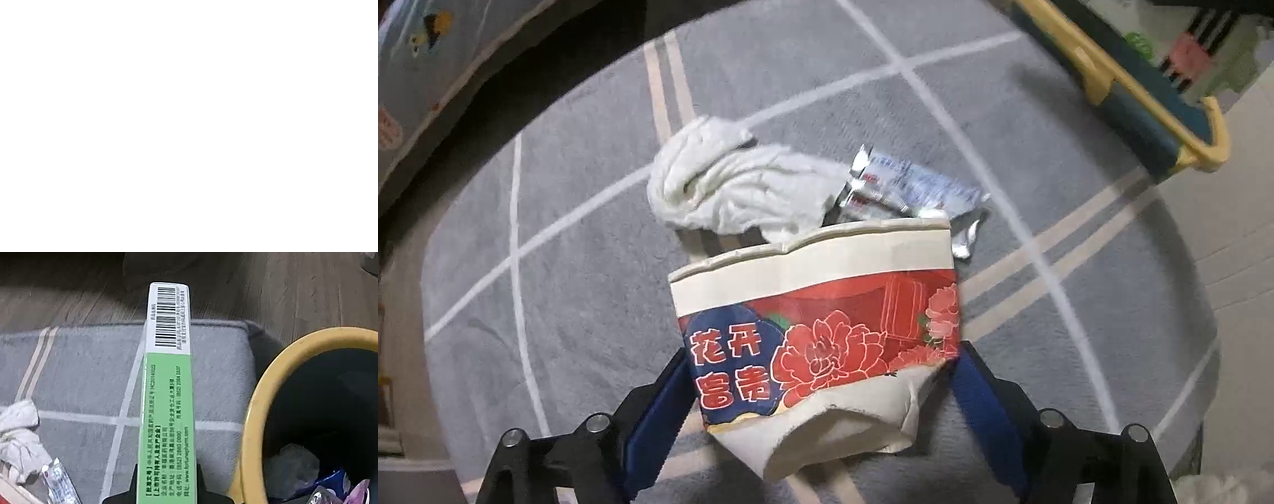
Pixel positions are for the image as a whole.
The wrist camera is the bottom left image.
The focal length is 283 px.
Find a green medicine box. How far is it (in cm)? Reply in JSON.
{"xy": [170, 427], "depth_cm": 9.4}
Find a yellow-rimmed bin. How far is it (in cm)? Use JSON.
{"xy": [263, 400], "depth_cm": 20.7}
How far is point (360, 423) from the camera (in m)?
0.310
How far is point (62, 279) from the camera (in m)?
0.735
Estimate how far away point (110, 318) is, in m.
0.631
